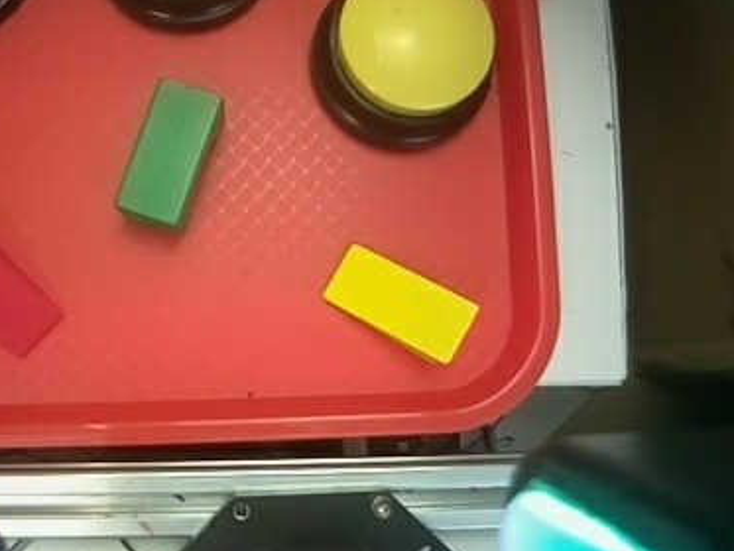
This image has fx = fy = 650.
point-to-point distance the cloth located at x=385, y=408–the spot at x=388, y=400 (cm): Not in view
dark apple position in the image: No dark apple in view
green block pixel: x=170, y=156
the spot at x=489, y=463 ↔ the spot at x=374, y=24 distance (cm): 21
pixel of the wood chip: No wood chip in this image
